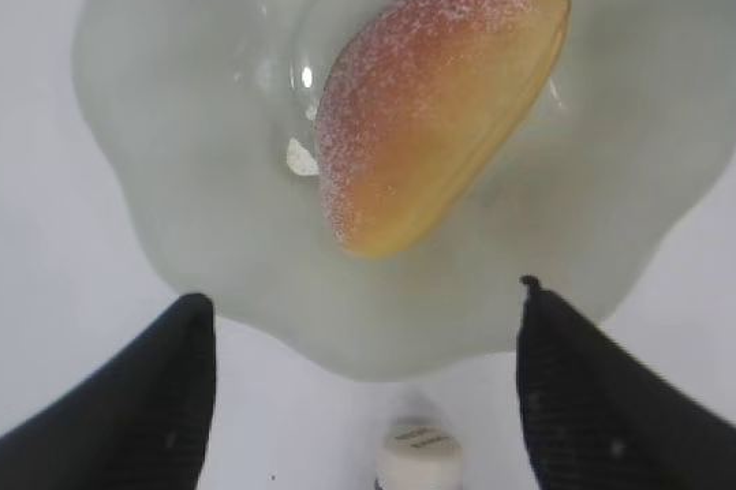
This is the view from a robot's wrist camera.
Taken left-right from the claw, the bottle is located 21 mm to the right.
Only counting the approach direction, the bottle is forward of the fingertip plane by 88 mm.
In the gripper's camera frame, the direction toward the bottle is down.
